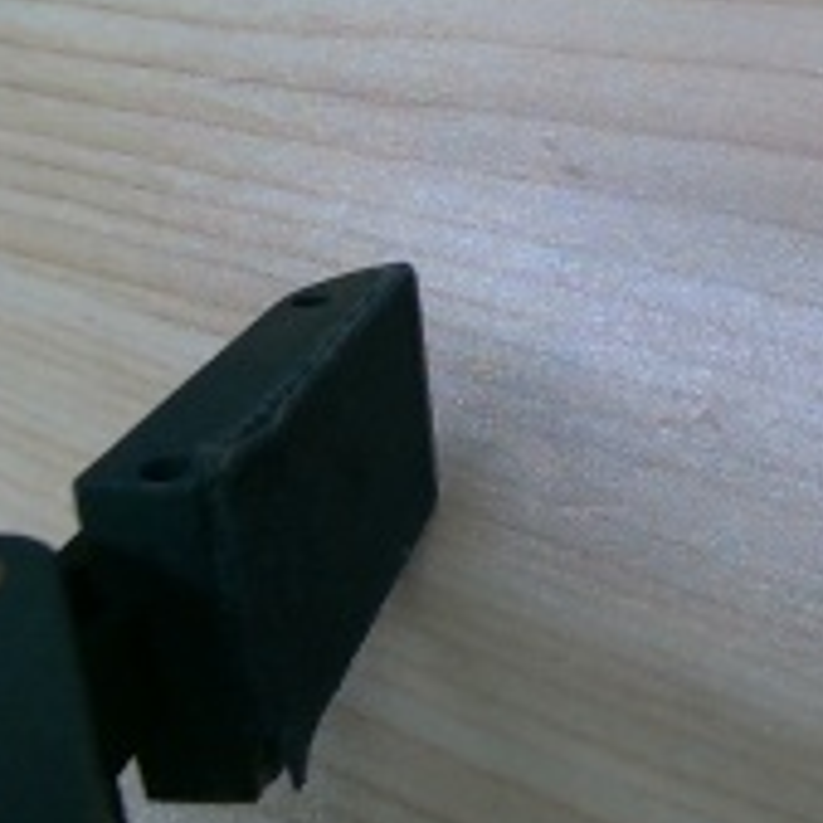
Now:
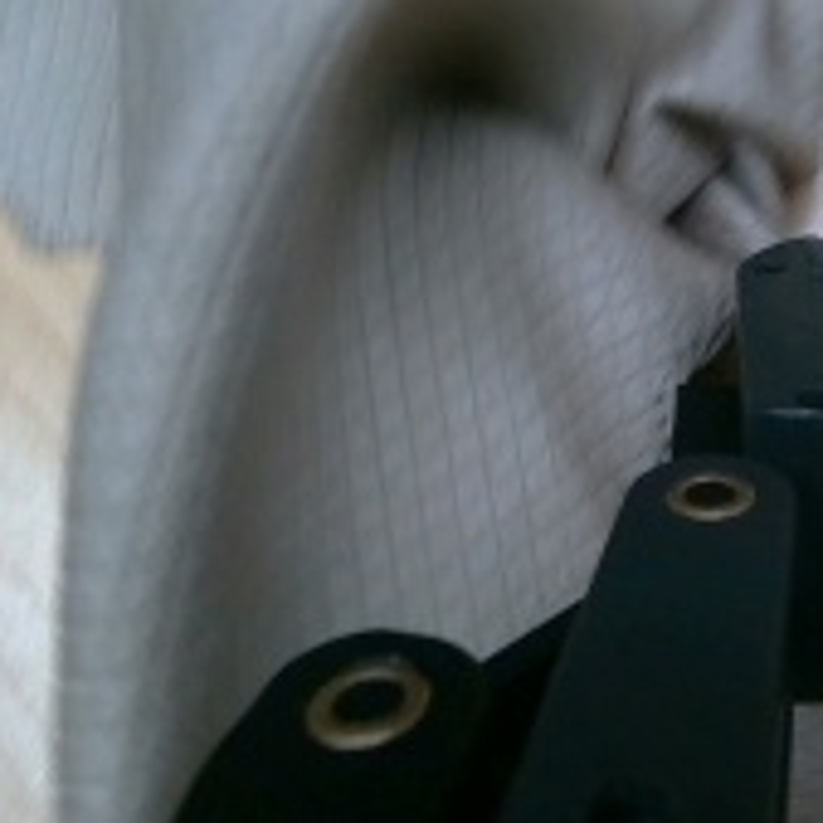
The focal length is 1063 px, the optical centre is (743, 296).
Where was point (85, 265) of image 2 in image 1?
out of view
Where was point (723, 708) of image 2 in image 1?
on the gripper
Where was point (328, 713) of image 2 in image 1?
on the gripper
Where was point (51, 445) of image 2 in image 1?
out of view
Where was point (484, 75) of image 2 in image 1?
out of view
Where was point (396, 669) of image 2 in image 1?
on the gripper
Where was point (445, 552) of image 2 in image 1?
out of view
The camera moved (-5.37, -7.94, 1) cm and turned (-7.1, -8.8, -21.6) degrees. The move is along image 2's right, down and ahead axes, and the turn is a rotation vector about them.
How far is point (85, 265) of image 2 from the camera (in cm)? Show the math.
In image 1: out of view, so can't triangulate
Estimated depth: about 12.4 cm
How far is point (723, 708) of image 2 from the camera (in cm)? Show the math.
In image 1: it moves with the camera, so can't triangulate
Estimated depth: about 5.4 cm
